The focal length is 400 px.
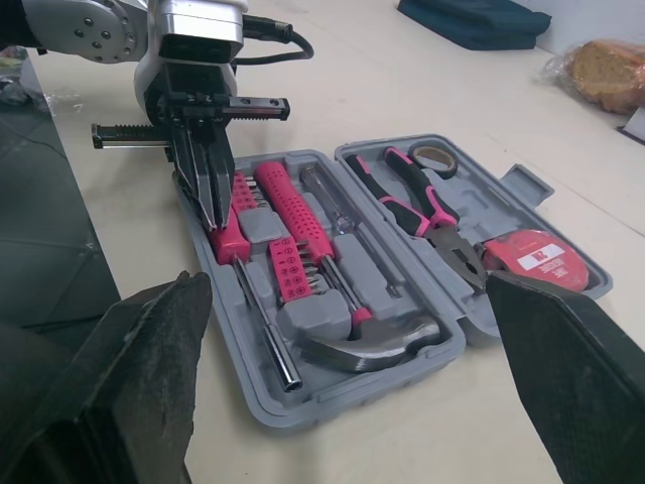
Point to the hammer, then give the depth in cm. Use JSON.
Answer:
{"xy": [297, 218], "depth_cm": 26.2}

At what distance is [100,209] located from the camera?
266mm

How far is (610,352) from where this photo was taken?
0.06 metres

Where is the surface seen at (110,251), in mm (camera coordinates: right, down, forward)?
(-131, 9, 241)

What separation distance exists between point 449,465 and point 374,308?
8.5 centimetres

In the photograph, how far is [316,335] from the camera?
209 millimetres

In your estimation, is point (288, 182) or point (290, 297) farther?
point (288, 182)

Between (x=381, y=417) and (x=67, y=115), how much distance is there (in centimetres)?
34.2

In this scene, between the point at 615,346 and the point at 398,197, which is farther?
the point at 398,197

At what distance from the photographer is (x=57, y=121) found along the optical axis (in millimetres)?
329

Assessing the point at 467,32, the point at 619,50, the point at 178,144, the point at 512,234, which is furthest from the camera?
the point at 467,32

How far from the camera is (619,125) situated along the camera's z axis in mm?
575

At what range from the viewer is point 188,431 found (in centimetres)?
7.8

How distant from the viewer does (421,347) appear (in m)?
0.21

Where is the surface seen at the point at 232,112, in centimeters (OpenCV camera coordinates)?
(-5.8, -7.7, 24.9)

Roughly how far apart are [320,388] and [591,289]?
197 mm

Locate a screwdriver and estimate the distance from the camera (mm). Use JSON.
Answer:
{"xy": [265, 328], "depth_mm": 208}

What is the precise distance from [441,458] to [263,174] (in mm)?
212

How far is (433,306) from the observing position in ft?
0.75
